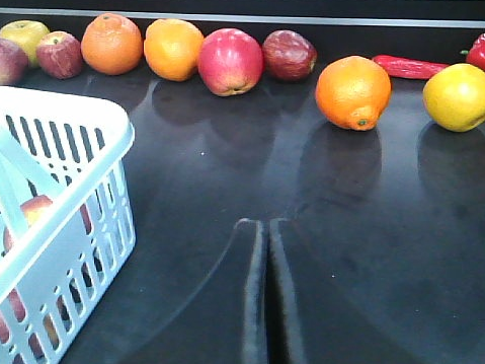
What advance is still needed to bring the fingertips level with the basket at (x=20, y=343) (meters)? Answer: 0.171
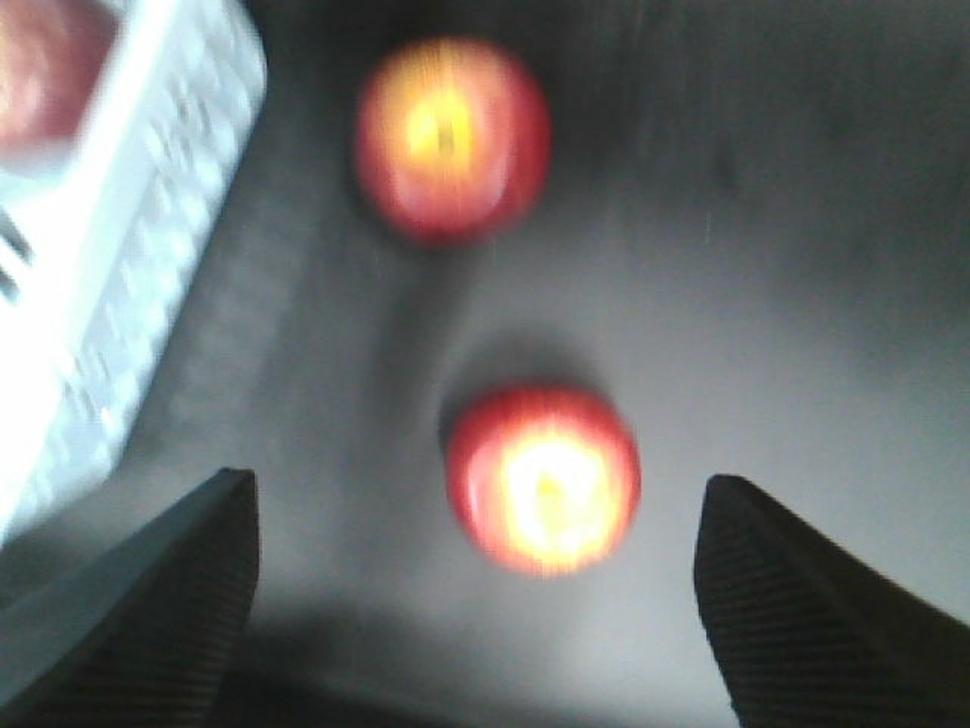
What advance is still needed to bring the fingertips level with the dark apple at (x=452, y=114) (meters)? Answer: 0.188
